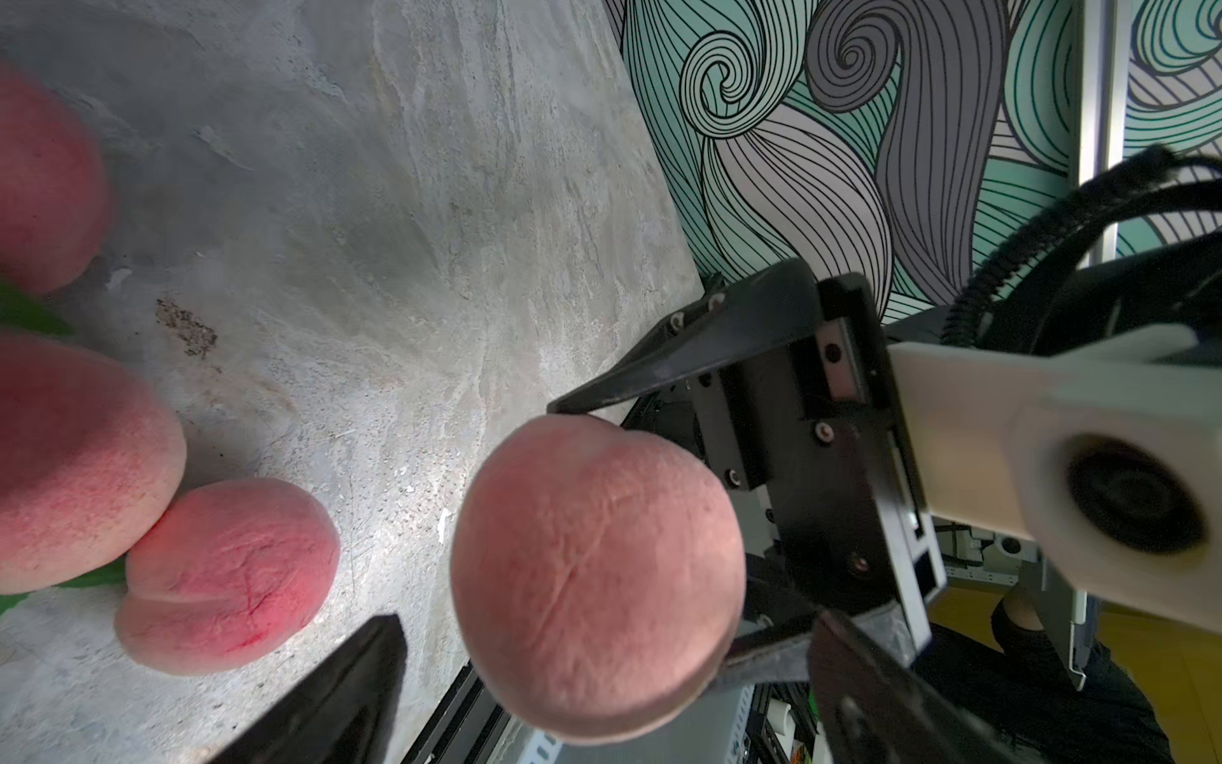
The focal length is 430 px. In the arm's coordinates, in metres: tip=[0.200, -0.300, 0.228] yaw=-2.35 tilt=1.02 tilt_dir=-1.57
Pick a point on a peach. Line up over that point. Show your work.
Peach: at (600, 568)
Where the gripper would land: (301, 534)
Error right in the picture: about -0.007 m (measured parallel to the ground, though from here the point appears right of the landing spot)
Error up in the picture: about 0.014 m (measured parallel to the ground, though from here the point appears below the landing spot)
Picture right, in the arm's axes = (cos(yaw), sin(yaw)) = (cos(-2.35), sin(-2.35)) = (-0.703, -0.711)
Picture up, in the arm's axes = (-sin(yaw), cos(yaw)) = (0.711, -0.703)
Move = error right * picture right + error up * picture up = -0.007 * (-0.703, -0.711) + 0.014 * (0.711, -0.703) = (0.015, -0.005) m
New position = tip + move = (0.200, -0.300) + (0.015, -0.005) = (0.215, -0.305) m
Length of the move = sqrt(0.015^2 + (-0.005)^2) = 0.016 m
Lined up to begin with (within 0.02 m)? 0.016 < 0.02, so yes
